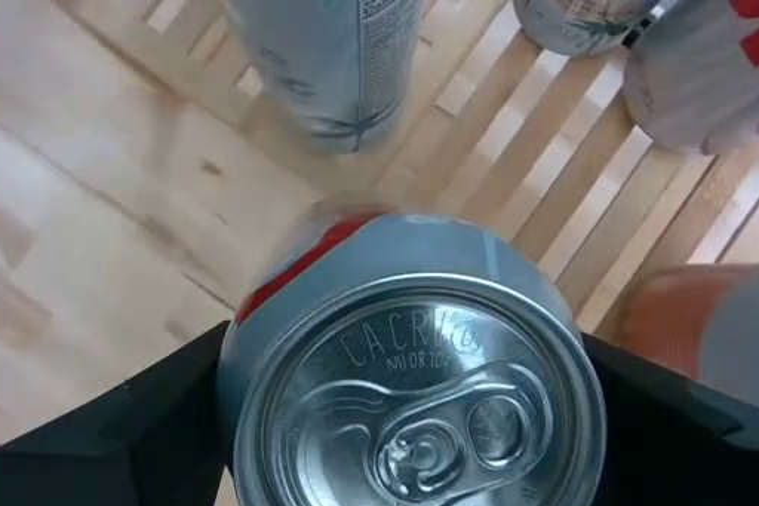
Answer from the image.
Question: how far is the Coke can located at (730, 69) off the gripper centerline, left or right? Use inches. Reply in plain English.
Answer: Measured left/right from the fingertips, the Coke can located at (730, 69) sits 4.3 in to the right.

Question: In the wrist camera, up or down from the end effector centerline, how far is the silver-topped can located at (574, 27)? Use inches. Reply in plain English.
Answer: To line the gripper up with the silver-topped can located at (574, 27) in its own frame, it must move 3.0 in up.

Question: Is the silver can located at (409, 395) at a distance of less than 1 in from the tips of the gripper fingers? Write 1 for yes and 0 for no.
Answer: 0

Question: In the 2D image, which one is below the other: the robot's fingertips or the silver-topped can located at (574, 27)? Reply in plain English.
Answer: The robot's fingertips appear below the silver-topped can located at (574, 27) in the 2D image.

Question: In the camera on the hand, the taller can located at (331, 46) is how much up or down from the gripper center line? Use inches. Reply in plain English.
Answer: Seen from the wrist camera, the taller can located at (331, 46) sits off the gripper axis vertically, at 2.5 in up.

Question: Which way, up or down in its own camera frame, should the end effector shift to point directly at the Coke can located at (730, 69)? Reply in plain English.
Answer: For the jaws to point directly at the Coke can located at (730, 69), the camera frame direction is up.

